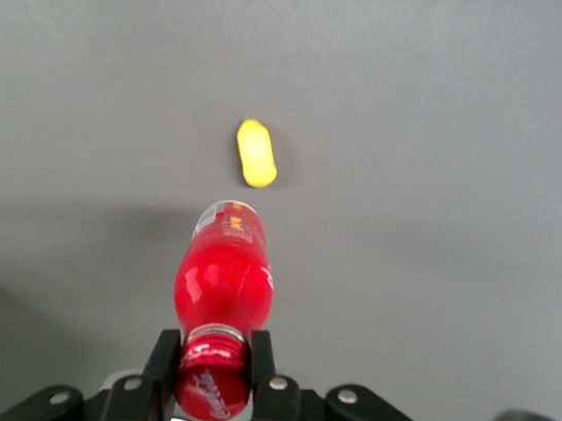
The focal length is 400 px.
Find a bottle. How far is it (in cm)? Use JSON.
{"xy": [224, 287], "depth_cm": 17.3}
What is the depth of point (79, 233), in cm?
56.5
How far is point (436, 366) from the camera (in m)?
0.636
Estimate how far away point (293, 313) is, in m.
0.605
